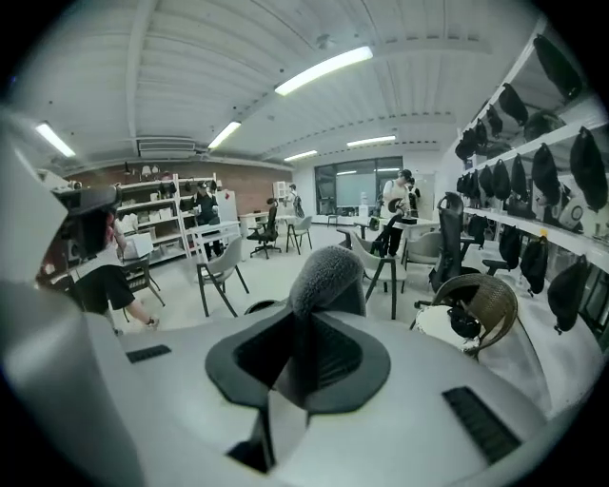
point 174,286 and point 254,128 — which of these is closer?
point 174,286

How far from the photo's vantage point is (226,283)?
6.345 ft

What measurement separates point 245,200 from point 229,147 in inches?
70.79

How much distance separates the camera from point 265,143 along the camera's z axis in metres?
3.769

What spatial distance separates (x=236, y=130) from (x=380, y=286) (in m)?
4.236

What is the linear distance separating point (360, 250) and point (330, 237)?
115.64 inches

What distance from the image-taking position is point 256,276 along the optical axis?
7.051 feet

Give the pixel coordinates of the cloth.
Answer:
[325,275]

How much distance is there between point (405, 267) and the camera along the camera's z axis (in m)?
1.449

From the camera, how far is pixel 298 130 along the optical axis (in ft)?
10.400

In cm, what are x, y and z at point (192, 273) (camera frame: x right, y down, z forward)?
(-203.7, 65.0, 221.9)

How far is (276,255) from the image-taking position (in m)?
2.971

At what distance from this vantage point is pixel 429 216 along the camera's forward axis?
3.377 metres

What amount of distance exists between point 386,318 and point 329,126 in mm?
3954

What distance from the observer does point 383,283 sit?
60.53 inches

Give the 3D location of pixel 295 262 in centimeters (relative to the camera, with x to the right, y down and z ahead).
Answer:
(-14.6, 44.8, 255.9)

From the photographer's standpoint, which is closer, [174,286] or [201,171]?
[174,286]

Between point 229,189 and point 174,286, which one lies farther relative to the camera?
point 229,189
